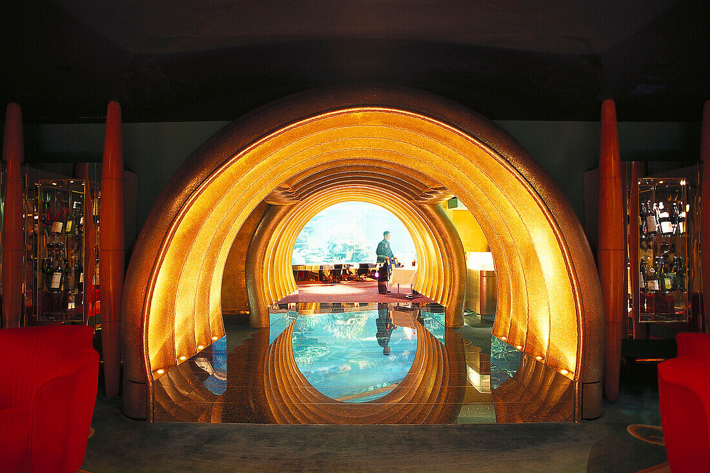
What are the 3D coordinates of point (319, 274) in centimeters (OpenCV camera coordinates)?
(-179, 195, 2205)

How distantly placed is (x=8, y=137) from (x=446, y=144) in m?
5.71

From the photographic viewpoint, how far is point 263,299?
32.7 feet

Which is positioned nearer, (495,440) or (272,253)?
(495,440)

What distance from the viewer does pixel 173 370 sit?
19.5 ft

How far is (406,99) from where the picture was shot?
16.6 ft

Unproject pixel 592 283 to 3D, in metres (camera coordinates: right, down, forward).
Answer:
(2.72, 0.54, 4.96)

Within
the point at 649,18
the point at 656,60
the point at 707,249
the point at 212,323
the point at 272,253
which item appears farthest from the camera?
the point at 272,253

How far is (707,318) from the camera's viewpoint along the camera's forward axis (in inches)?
220

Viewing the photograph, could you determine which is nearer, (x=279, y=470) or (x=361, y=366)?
(x=279, y=470)

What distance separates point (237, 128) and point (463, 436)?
420 cm

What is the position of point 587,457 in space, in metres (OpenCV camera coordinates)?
(2.17, 2.06, 4.04)

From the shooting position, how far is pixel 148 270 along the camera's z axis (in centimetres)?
494

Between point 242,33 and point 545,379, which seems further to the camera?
point 545,379

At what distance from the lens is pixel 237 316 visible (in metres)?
11.0

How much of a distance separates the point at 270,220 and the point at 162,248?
528 cm

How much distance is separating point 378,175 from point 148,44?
6402 millimetres

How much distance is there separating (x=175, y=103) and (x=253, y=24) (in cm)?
225

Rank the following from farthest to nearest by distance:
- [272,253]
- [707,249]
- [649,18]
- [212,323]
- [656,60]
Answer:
[272,253], [212,323], [707,249], [656,60], [649,18]

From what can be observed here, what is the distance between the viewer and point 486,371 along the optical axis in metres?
6.35

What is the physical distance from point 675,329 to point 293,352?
5.74 meters

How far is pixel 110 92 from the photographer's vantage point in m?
5.25

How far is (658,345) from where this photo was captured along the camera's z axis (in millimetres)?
6633
